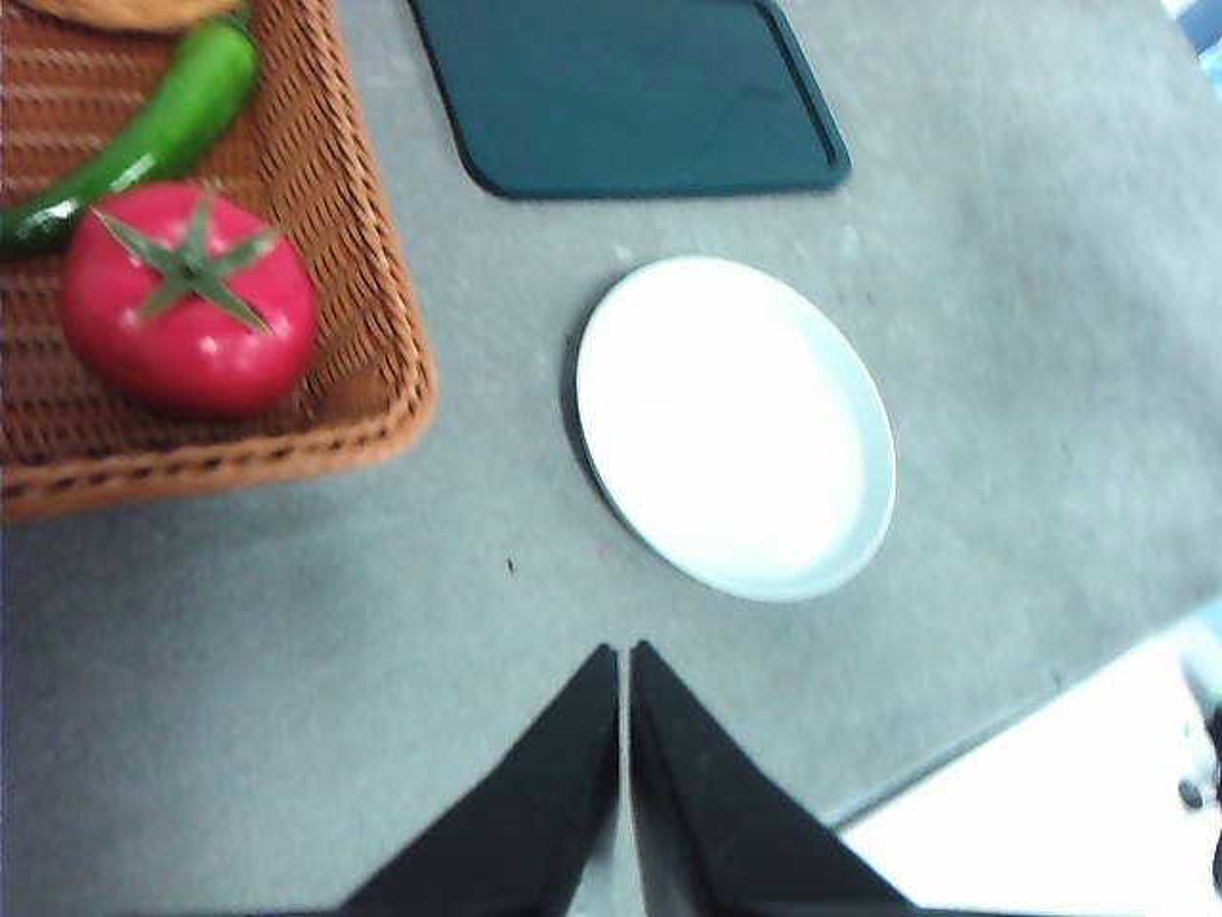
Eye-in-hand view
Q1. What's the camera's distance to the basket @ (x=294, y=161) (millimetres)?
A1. 362 mm

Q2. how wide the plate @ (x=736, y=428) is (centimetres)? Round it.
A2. 19 cm

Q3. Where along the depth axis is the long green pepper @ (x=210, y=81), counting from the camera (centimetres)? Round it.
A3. 35 cm

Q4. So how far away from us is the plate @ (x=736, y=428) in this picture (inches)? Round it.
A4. 18 in

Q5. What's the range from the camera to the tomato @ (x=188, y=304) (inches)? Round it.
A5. 11 in

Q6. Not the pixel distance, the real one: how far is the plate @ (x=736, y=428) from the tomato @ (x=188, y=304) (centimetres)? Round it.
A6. 27 cm

